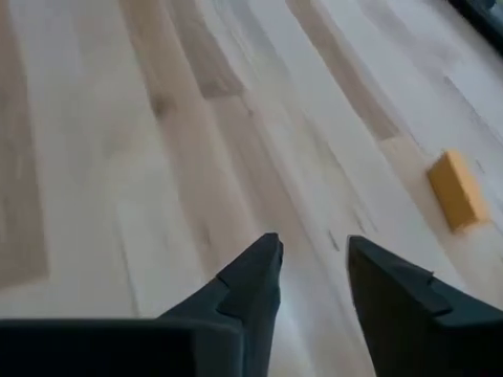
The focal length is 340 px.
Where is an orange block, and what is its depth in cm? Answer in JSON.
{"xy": [454, 183], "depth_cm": 27.2}
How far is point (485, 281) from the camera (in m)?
0.259
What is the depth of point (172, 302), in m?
0.212
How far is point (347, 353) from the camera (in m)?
0.216
